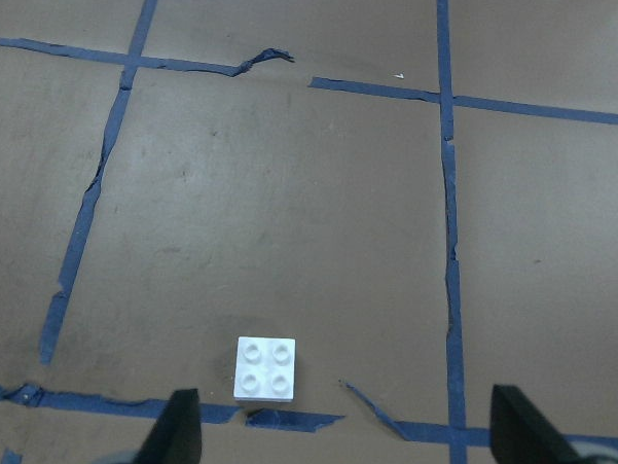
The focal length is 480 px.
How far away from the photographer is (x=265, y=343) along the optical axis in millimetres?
265

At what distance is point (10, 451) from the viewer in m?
0.251

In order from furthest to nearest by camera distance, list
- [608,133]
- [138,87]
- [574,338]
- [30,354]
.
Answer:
[608,133], [138,87], [574,338], [30,354]

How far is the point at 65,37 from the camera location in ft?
1.171

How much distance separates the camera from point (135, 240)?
302 millimetres

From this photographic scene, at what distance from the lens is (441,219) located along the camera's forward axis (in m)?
0.328

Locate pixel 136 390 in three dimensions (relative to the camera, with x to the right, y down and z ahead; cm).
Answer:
(-9.7, 8.9, 26.9)

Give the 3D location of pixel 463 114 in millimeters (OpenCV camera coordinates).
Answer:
(118, -90, 364)

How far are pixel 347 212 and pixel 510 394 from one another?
0.652ft

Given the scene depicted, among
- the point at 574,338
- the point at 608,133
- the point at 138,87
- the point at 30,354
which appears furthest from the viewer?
the point at 608,133

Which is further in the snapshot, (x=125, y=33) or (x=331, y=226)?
(x=125, y=33)

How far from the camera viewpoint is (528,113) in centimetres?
37.0

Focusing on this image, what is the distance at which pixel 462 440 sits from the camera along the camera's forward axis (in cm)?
27.5

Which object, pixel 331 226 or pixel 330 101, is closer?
pixel 331 226

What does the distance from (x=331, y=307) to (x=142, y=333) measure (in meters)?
0.114

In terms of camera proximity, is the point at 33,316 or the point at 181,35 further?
the point at 181,35

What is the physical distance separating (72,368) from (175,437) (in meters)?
0.183

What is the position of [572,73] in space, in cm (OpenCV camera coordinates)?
(21.6, -13.0, 39.0)

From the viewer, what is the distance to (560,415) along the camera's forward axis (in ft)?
0.937

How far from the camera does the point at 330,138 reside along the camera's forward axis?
345mm

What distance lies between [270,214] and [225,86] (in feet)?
0.357

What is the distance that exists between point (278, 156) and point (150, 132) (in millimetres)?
91

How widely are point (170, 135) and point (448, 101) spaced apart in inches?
8.28
